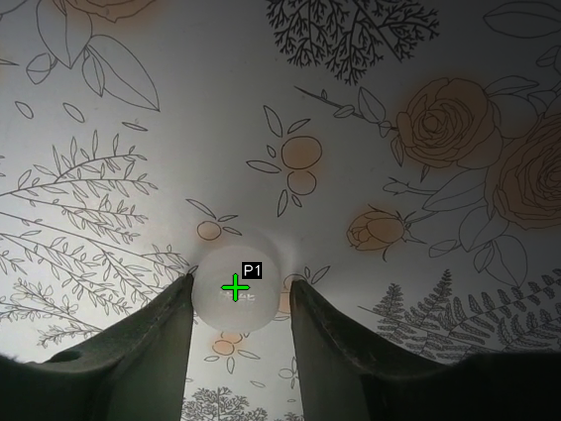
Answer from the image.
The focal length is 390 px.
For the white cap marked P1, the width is 3 cm.
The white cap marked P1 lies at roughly 14 cm from the camera.
